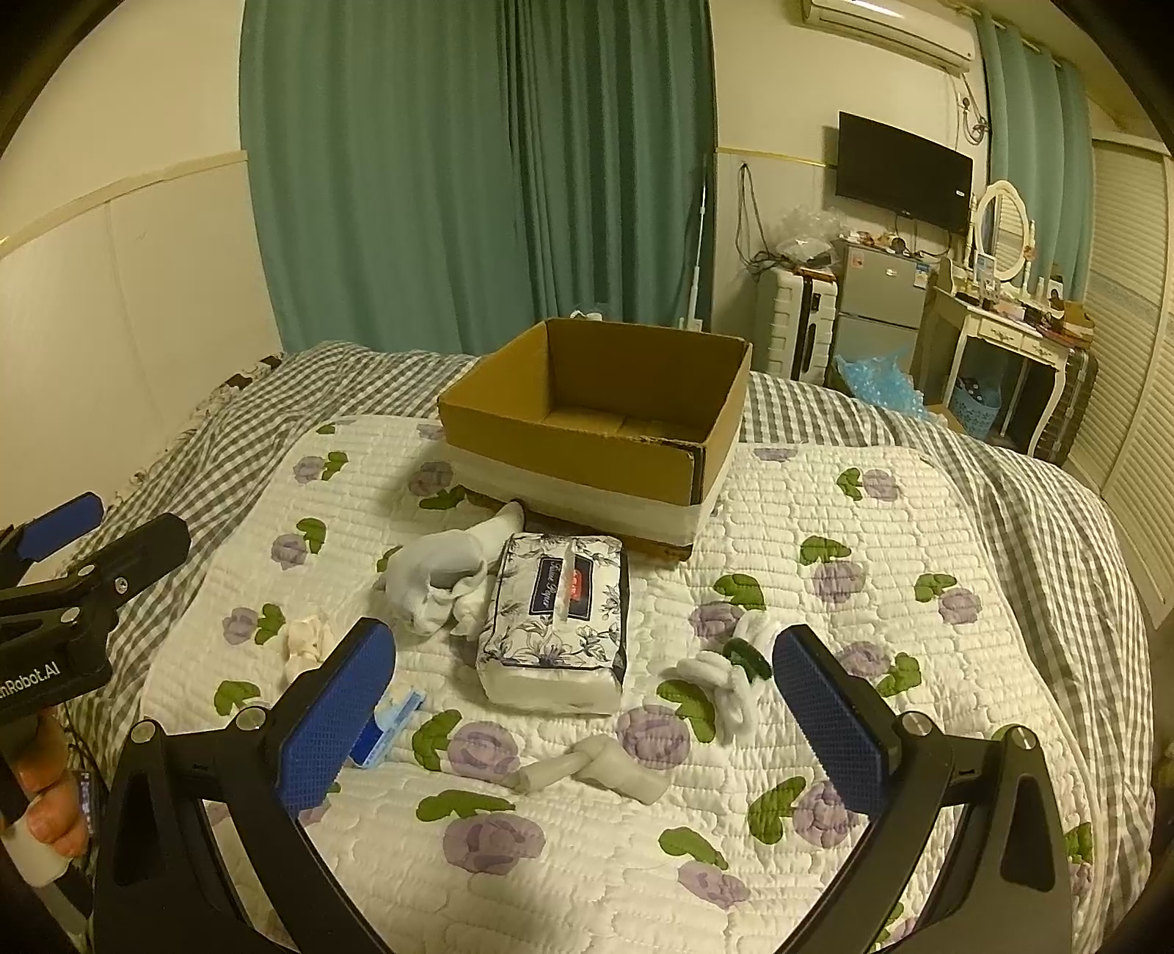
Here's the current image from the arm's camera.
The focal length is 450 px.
Input: Where in 3D space is the floral tissue pack, relative to the camera? Use the camera axes x forward, y right, z up and give the answer in mm.
Output: (252, -16, -76)
Input: What are the coordinates, in mm, of the small blue tissue packet in a camera-centered frame with axes x forward, y right, z up?
Output: (242, -128, -150)
